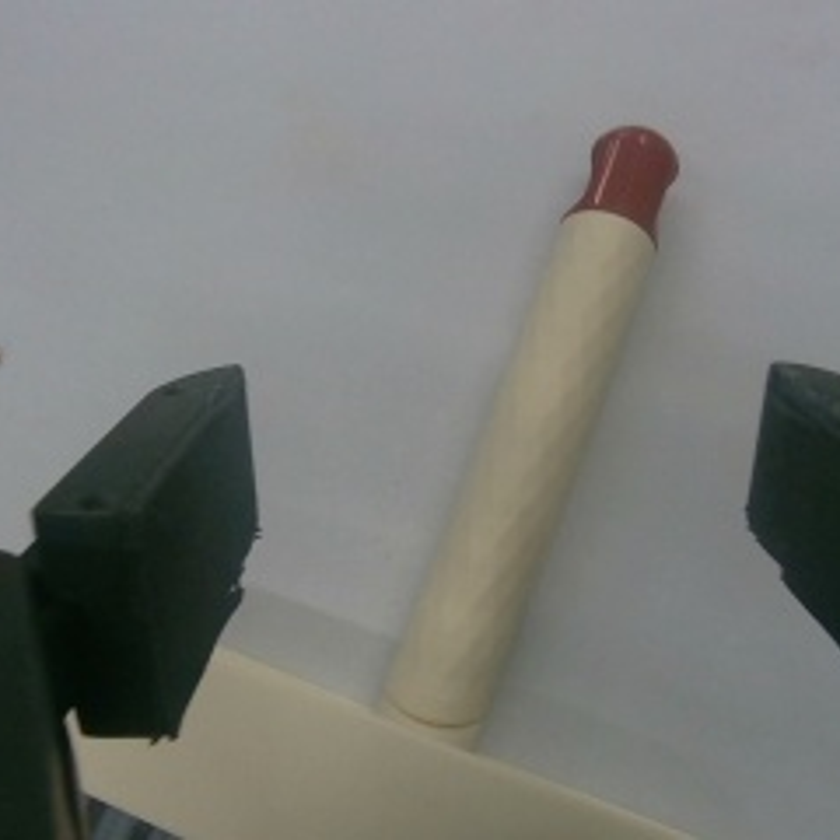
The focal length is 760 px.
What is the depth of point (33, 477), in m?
0.175
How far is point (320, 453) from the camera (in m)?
0.175
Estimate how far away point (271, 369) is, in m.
0.184
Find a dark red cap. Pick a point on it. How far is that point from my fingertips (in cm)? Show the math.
Where the fingertips would meet: at (510, 464), depth ~ 11.2 cm
Dark red cap: at (624, 173), depth ~ 17.9 cm
Forward = object depth - fingertip depth = 17.9 - 11.2 = 6.7 cm
Right of the fingertips ~ 3.2 cm
Down from the fingertips ~ -6.5 cm
Straight-line distance = sqrt(forward**2 + right**2 + down**2) = sqrt(6.7**2 + 3.2**2 + (-6.5)**2) = 9.9 cm
